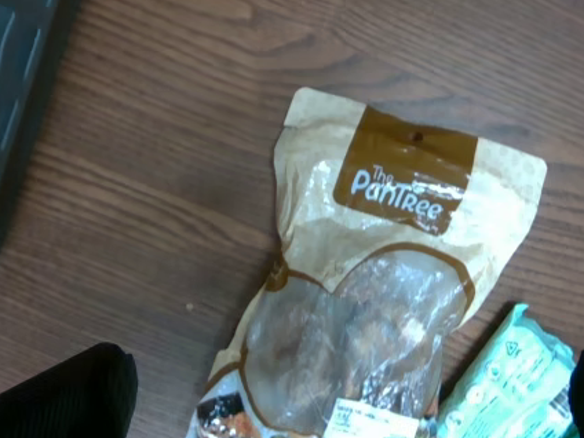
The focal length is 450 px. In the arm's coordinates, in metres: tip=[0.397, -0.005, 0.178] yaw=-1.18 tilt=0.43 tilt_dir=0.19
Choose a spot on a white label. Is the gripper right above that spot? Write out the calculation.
White label: at (368, 433)
Where the gripper would land: (319, 264)
Offset right in the image ≈ 0.029 m
Offset up in the image ≈ -0.095 m
Image right, in the arm's axes = (cos(yaw), sin(yaw)) = (cos(-1.18), sin(-1.18)) = (0.381, -0.925)
Image up, in the arm's axes = (-sin(yaw), cos(yaw)) = (0.925, 0.381)
Move = offset right × image right + offset up × image up = 0.029 × (0.381, -0.925) + (-0.095) × (0.925, 0.381) = (-0.077, -0.063) m
Target = tip + move = (0.397, -0.005) + (-0.077, -0.063) = (0.320, -0.068) m
Distance to move = √((-0.077)² + (-0.063)²) = 0.099 m
Lined up (within 0.02 m)? 0.099 ≥ 0.02, so no
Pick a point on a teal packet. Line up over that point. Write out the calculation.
Teal packet: at (506, 416)
Where the gripper would land: (319, 264)
Offset right in the image ≈ 0.115 m
Offset up in the image ≈ -0.096 m
Image right, in the arm's axes = (cos(yaw), sin(yaw)) = (cos(-1.18), sin(-1.18)) = (0.381, -0.925)
Image up, in the arm's axes = (-sin(yaw), cos(yaw)) = (0.925, 0.381)
Move = offset right × image right + offset up × image up = 0.115 × (0.381, -0.925) + (-0.096) × (0.925, 0.381) = (-0.045, -0.143) m
Target = tip + move = (0.397, -0.005) + (-0.045, -0.143) = (0.352, -0.148) m
Distance to move = √((-0.045)² + (-0.143)²) = 0.150 m
Lined up before the move (within 0.02 m)? 0.150 ≥ 0.02, so no
